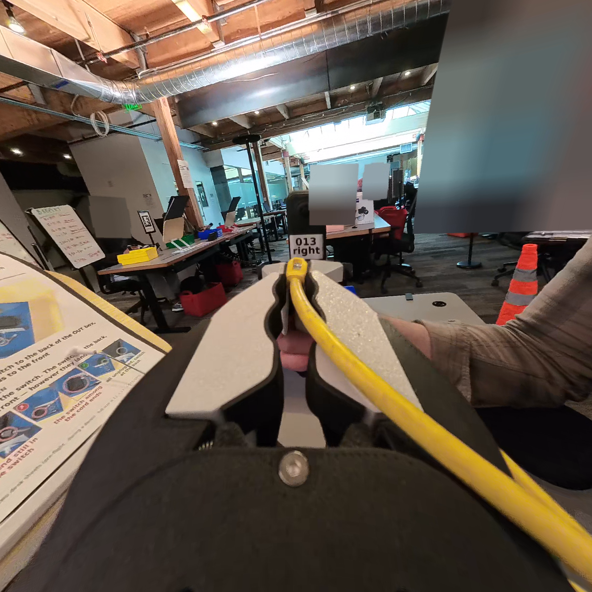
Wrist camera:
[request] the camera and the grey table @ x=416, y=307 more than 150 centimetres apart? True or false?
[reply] false
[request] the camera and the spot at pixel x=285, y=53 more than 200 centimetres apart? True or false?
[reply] true
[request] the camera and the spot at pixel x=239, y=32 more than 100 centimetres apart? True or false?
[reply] true
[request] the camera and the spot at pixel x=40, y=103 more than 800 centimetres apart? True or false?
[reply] false
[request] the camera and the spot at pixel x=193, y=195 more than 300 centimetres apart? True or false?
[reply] true
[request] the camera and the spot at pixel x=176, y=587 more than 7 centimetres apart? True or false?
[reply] false
